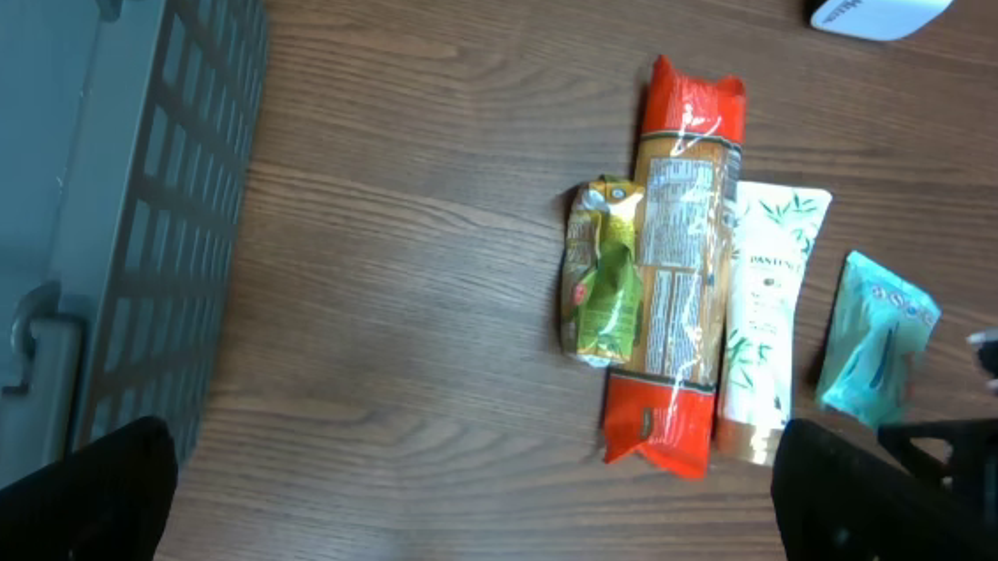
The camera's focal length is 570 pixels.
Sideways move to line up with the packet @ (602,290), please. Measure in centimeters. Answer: Roughly 9.2 centimeters to the right.
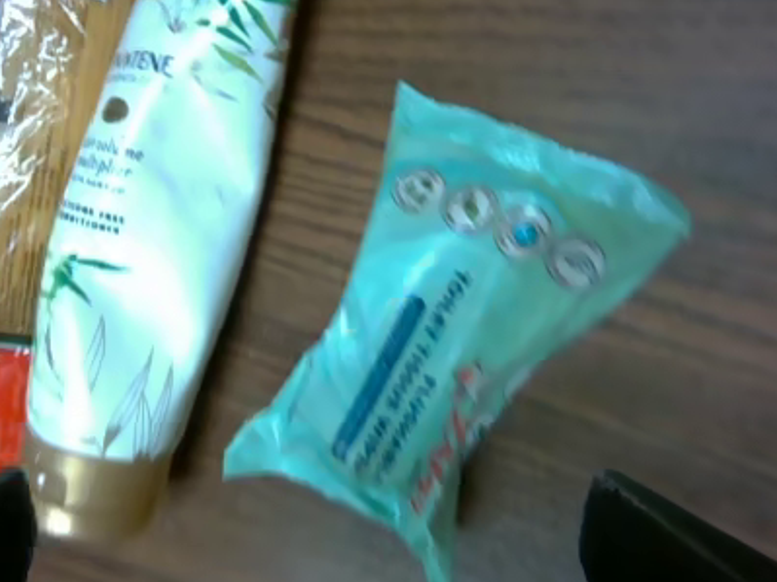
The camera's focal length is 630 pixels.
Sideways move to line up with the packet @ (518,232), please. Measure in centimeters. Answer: Roughly 5.5 centimeters to the right.
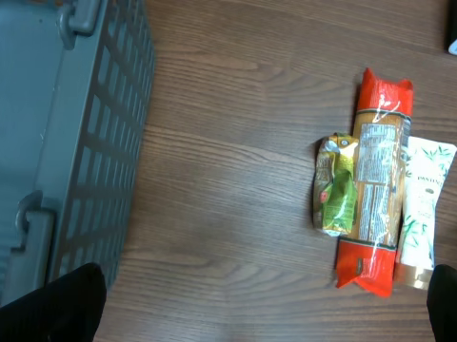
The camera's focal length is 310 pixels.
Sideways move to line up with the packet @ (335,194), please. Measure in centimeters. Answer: Roughly 9.2 centimeters to the right.
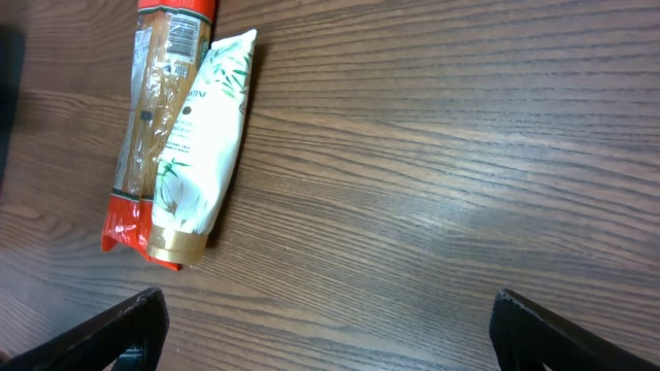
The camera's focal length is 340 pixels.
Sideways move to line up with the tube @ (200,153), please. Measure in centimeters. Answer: Roughly 11.1 centimeters to the left.
